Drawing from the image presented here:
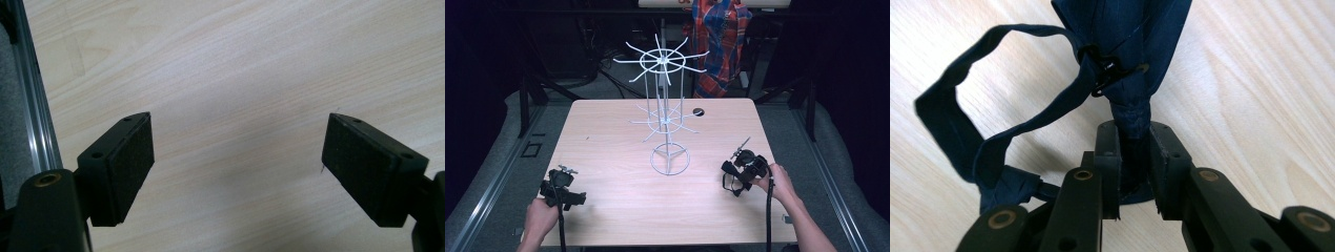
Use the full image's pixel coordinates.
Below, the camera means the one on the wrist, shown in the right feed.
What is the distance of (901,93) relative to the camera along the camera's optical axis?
0.382 feet

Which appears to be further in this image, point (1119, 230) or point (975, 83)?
point (1119, 230)

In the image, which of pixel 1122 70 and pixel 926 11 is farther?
pixel 926 11

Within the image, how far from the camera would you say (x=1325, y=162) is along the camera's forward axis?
14.8cm

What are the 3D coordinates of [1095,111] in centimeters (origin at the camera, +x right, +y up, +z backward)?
(-1.0, 0.8, -12.9)

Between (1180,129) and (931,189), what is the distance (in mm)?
145

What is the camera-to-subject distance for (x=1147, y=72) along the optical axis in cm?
8.2

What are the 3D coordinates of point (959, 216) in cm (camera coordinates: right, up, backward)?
(-8.7, -5.2, -13.0)

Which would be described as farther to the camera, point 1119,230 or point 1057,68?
point 1119,230

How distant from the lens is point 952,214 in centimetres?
12.9

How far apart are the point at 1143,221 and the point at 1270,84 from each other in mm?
113

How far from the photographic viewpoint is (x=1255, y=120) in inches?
5.46

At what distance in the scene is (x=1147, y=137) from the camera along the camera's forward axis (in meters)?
0.095

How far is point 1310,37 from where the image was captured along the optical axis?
0.439 ft

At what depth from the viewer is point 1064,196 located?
6.2cm

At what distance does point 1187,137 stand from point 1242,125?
3.5 centimetres

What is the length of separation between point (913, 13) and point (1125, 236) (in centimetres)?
16.7
